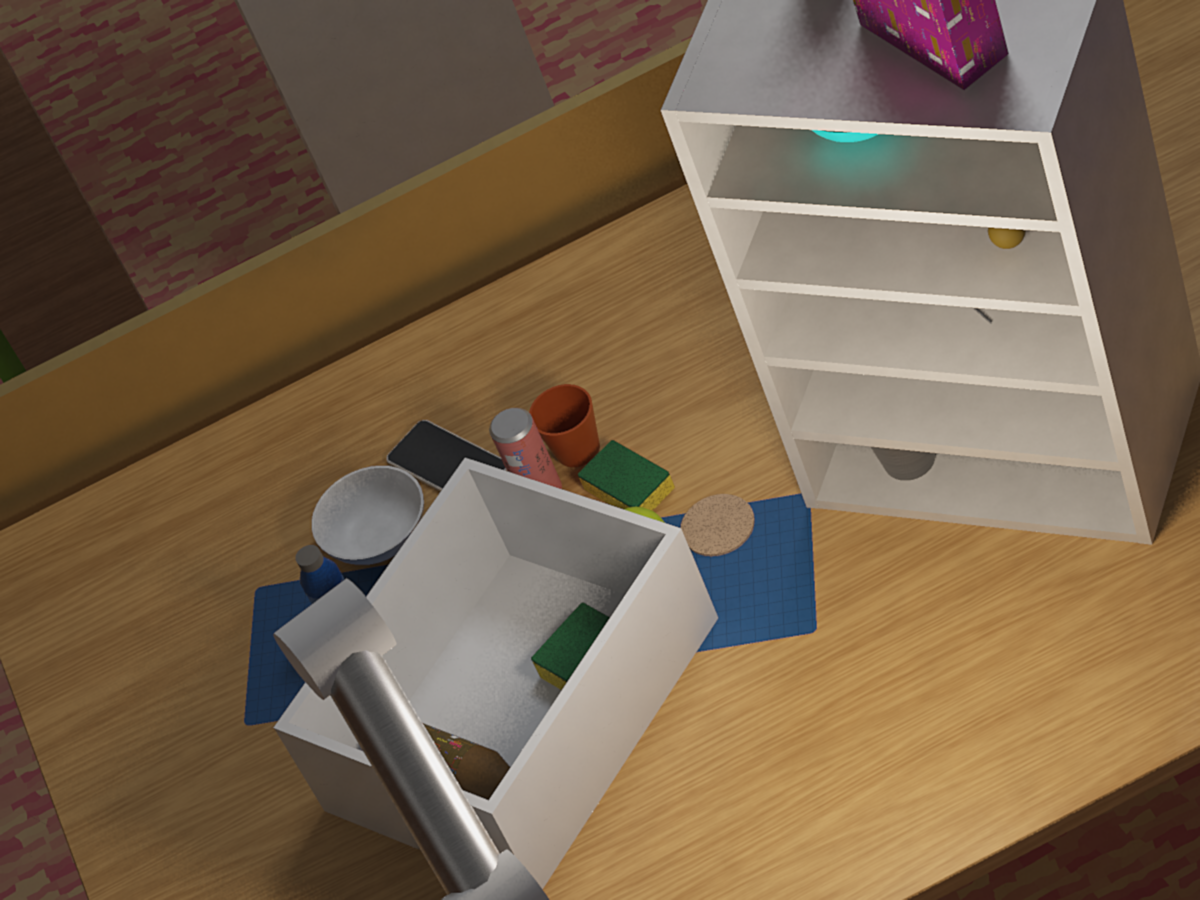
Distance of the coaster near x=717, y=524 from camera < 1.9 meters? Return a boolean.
false

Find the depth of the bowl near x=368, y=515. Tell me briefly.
Close to 4.11 meters.

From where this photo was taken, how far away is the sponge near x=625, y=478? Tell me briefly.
Somewhere near 4.00 meters.

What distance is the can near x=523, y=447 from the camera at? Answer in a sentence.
I'd say 3.96 meters.

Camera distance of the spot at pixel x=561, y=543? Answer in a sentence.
It's roughly 3.91 meters from the lens.

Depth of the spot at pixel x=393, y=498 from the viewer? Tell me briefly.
Approximately 4.11 meters.

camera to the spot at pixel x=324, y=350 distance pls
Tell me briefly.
Somewhere near 4.32 meters.

